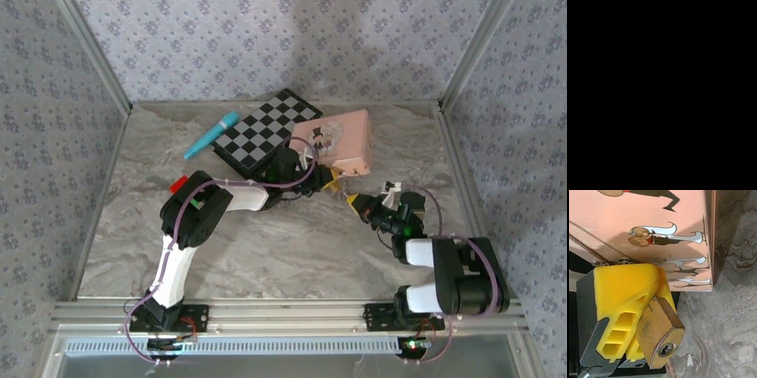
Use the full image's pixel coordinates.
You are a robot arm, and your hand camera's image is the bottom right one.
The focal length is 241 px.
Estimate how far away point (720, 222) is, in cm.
27.3
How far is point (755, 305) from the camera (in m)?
0.202
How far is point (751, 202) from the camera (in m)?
0.217
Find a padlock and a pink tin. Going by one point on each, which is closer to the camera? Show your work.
Padlock: pixel (661, 330), depth: about 11.7 cm
Pink tin: pixel (644, 203), depth: about 8.9 cm
Comparison: 8.9 < 11.7
Closer to the camera: pink tin
